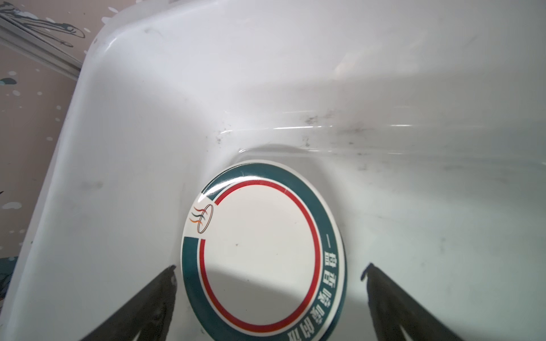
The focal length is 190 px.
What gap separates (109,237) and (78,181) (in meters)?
0.051

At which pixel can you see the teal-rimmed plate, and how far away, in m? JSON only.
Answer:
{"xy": [260, 251], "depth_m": 0.211}

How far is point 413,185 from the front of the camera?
0.593ft

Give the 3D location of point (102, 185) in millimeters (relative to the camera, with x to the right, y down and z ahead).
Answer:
(-142, 14, 160)

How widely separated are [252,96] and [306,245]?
153 mm

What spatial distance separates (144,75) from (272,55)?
11.9cm

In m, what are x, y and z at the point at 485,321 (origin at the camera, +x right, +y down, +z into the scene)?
(0.165, 0.112, 0.148)

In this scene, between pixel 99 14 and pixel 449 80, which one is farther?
pixel 99 14

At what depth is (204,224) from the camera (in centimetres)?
23.1

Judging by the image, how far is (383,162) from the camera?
0.193 meters

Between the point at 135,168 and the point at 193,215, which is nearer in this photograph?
the point at 135,168

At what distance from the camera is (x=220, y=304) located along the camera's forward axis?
0.679ft

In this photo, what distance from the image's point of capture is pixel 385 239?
0.180 metres

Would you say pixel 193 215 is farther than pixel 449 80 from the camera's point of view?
Yes

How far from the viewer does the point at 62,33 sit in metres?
0.412

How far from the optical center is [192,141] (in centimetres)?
23.5

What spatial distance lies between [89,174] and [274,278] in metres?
0.187

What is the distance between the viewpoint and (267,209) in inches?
8.54
